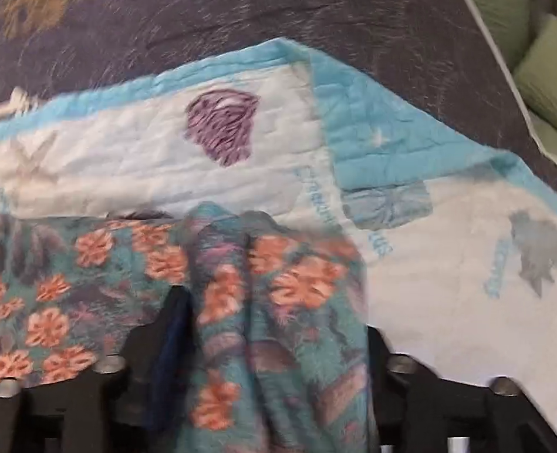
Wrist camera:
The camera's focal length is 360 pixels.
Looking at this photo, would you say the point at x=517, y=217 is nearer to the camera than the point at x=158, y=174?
yes
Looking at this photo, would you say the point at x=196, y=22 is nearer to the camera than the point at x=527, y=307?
no
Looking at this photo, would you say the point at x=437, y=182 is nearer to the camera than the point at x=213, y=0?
yes
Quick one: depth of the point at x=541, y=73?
~51.0 cm
